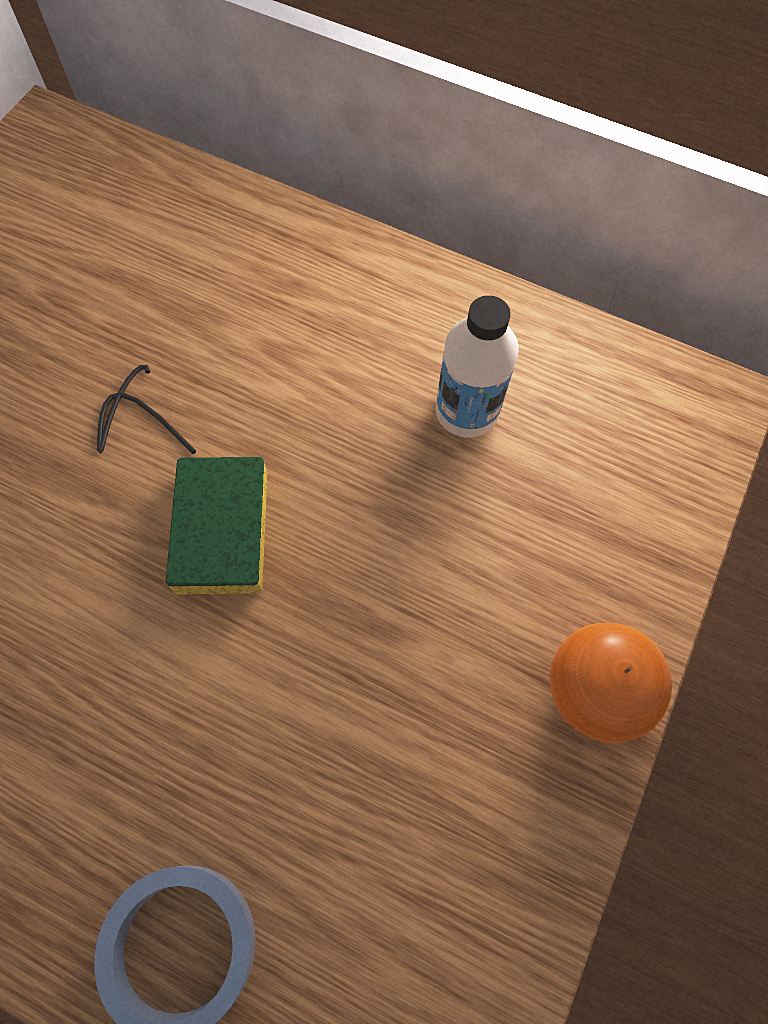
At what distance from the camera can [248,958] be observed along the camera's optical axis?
0.491m

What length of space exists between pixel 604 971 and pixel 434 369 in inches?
41.85

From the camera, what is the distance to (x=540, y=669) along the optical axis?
590 millimetres

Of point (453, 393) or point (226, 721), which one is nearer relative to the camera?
point (226, 721)

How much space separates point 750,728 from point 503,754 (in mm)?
1018

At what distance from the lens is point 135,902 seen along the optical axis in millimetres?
503

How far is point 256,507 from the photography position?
0.608 meters

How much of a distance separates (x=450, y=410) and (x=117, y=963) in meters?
0.462

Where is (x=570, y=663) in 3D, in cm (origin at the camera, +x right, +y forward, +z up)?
(12.8, 52.9, -10.4)

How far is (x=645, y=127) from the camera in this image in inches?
76.93

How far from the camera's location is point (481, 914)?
0.525 metres

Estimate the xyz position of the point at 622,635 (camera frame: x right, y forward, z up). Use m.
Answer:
(0.164, 0.530, -0.085)

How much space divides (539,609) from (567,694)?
94 millimetres

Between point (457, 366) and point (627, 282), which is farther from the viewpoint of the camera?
point (627, 282)

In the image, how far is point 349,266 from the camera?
2.415ft

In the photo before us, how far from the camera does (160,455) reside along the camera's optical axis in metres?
0.655

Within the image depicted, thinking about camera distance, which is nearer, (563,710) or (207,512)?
(563,710)
